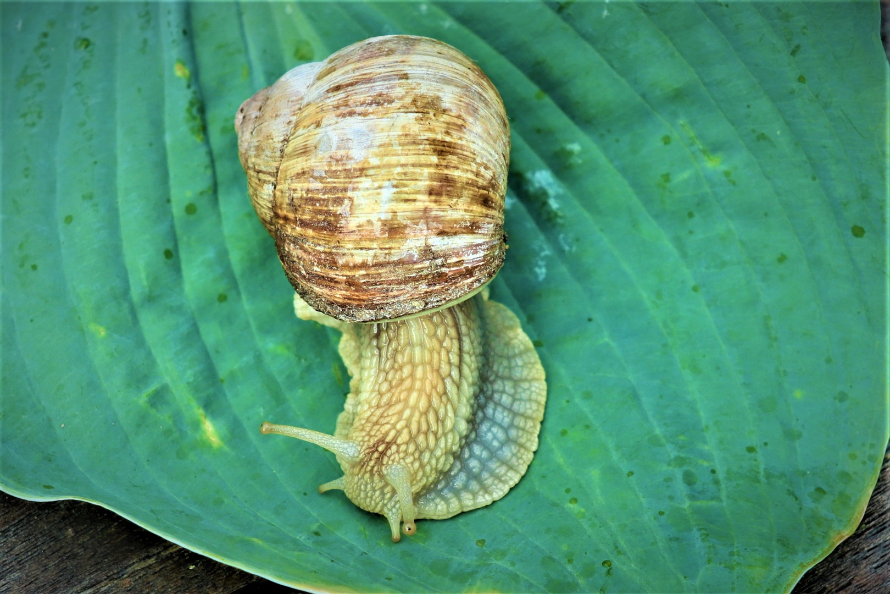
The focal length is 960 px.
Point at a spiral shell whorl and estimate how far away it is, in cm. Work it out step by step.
Location: (384, 177)
Endpoints: (370, 319), (400, 36)
Size in pixels = √((400 - 370)² + (319 - 36)²) = 285 px
Physical size ≈ 3.8 cm
Distance from the camera = focal length × physical size / size in pixels = 960 × 3.8 / 285 = 12.8 cm
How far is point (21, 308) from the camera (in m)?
0.147
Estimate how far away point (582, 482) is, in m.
0.140
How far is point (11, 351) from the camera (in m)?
0.146
